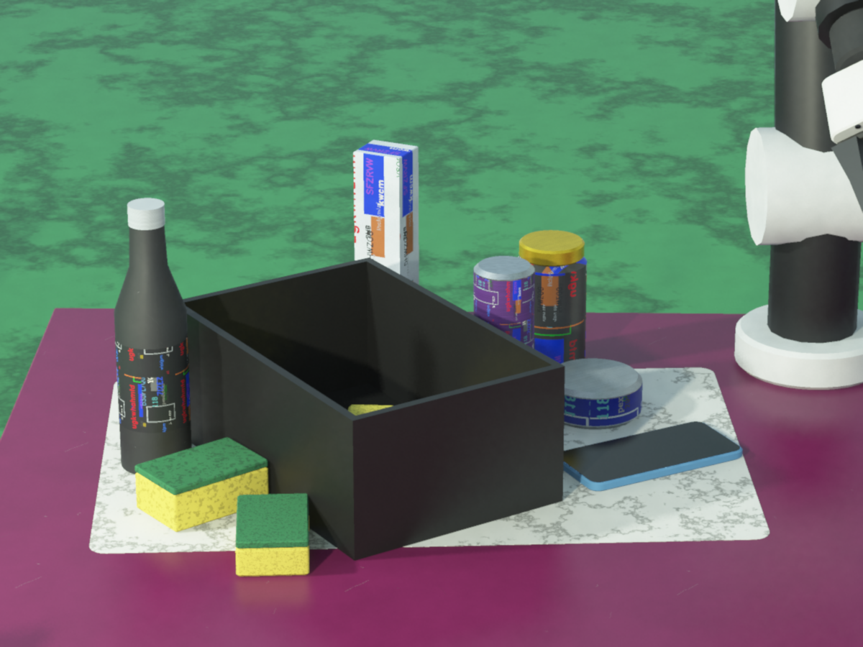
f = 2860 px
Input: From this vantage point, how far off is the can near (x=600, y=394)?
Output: About 8.1 feet
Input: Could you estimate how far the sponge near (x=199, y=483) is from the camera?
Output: About 7.5 feet
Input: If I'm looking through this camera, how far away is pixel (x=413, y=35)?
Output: About 19.1 feet
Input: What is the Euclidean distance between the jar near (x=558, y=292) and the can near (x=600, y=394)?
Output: About 0.4 feet
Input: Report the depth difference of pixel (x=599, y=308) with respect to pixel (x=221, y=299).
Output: About 6.4 feet
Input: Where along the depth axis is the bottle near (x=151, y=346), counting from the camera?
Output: About 7.7 feet
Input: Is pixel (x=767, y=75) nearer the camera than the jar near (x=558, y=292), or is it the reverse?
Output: The jar near (x=558, y=292)
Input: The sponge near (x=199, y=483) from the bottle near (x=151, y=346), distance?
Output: About 0.4 feet
